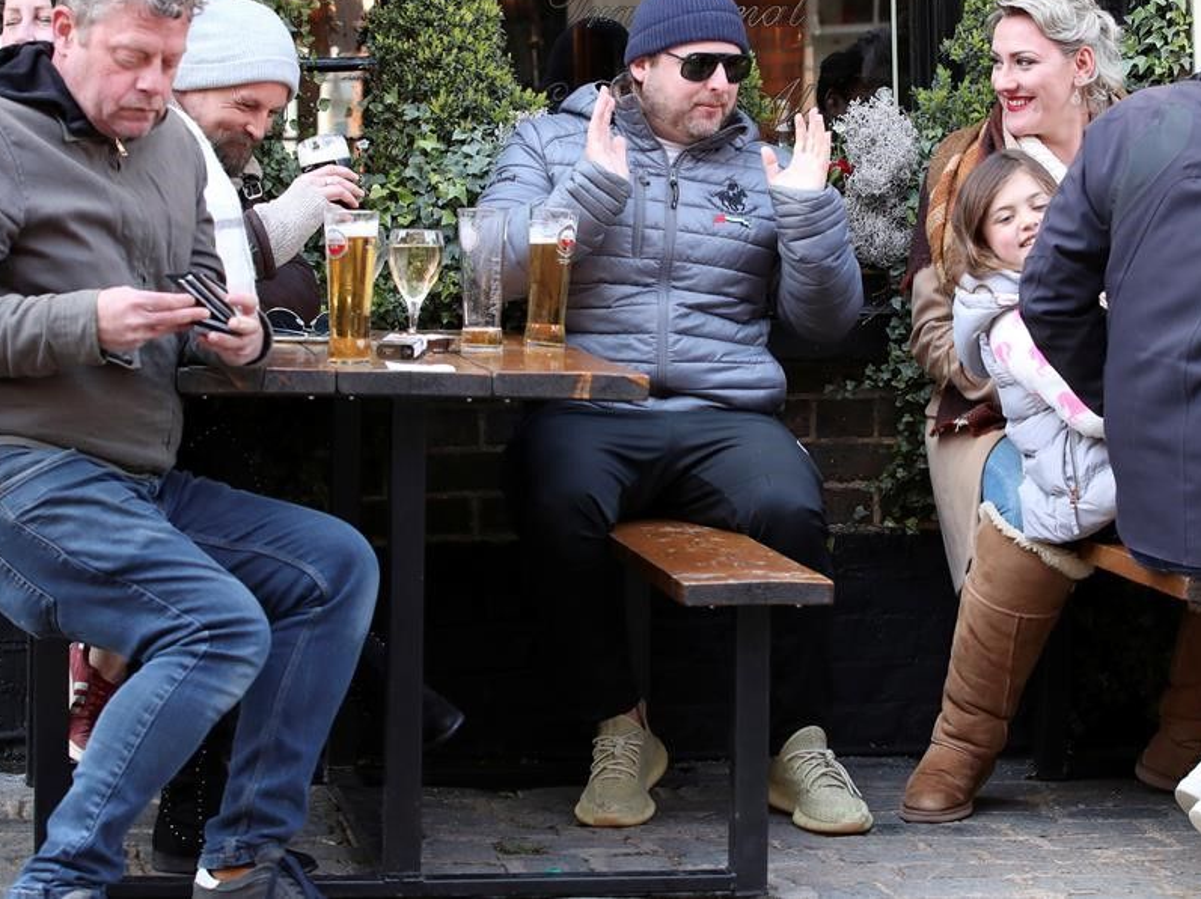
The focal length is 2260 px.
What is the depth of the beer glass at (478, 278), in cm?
415.6
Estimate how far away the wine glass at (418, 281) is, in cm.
405.1
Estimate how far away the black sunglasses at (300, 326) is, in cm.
455.1
